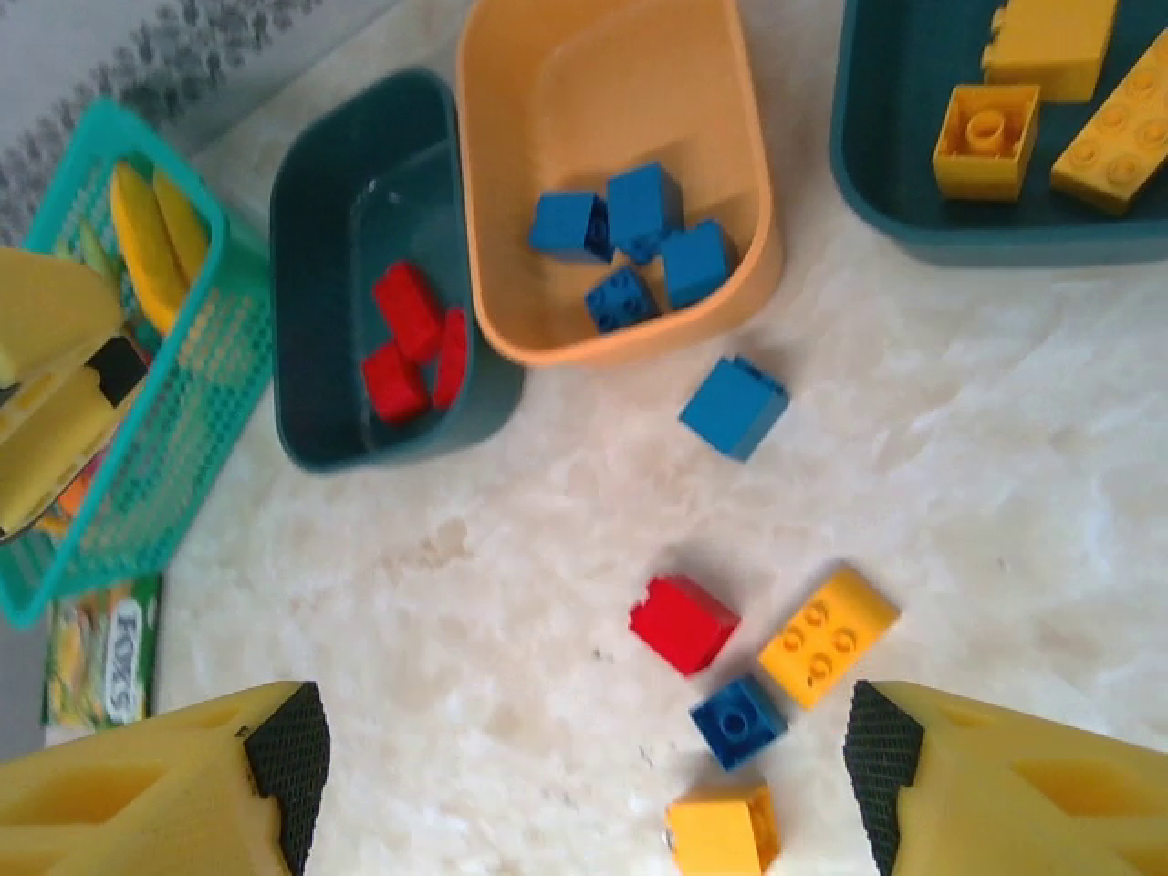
Suppose the fingers open to 0.078 m. Is the small blue lego near [736, 406] too wide to slip between them?
=> No
vertically in the picture, does the orange container near [577, 92] go down or up to reach the red lego near [679, 621]?
=> Down
The studded blue brick near [643, 196] narrower than 0.07 m?
=> Yes
Looking from the small blue lego near [736, 406] in the image, is the red lego near [679, 621] up or down?
=> Down
how far and which way, in camera directions (left/right, up/down, forward/back), is the studded blue brick near [643, 196] from the orange container near [577, 92]?
=> Right: 0.035 m; down: 0.091 m; back: 0.072 m
Do you think the red lego near [679, 621] is narrow enough for the gripper fingers if they open to 0.02 m?
=> No
